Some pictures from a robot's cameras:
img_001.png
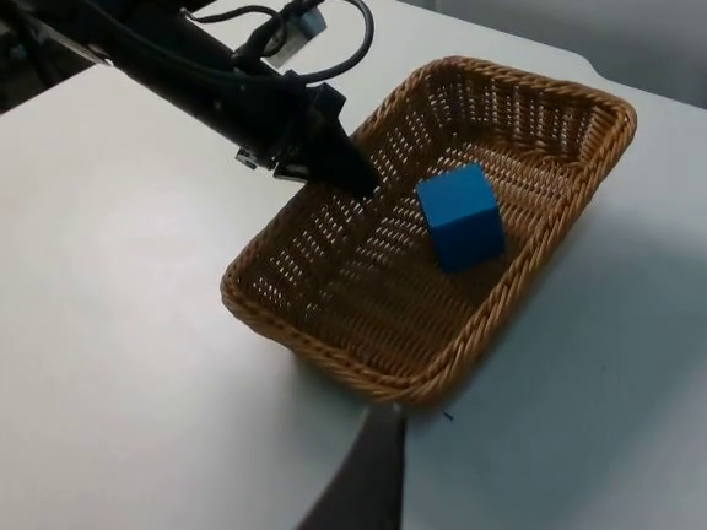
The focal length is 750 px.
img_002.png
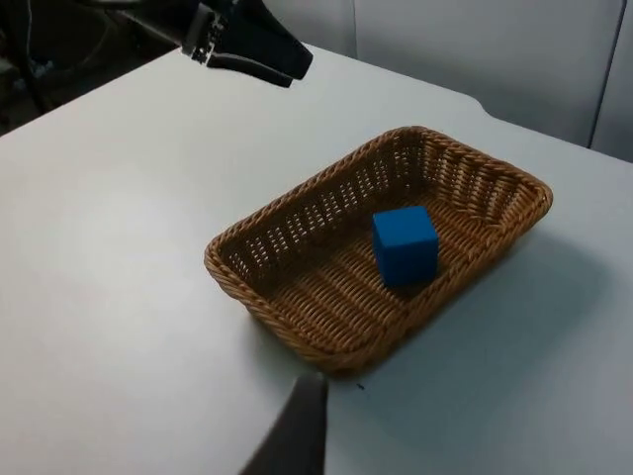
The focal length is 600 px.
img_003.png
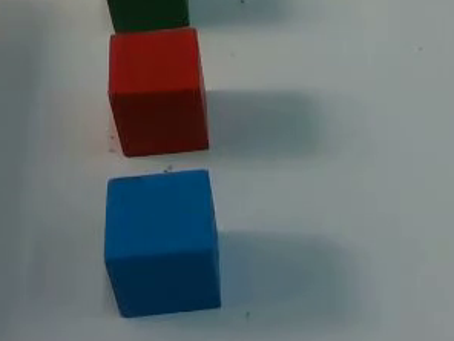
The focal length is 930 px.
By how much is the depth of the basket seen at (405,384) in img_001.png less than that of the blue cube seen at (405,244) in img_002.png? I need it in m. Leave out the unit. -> 0.086
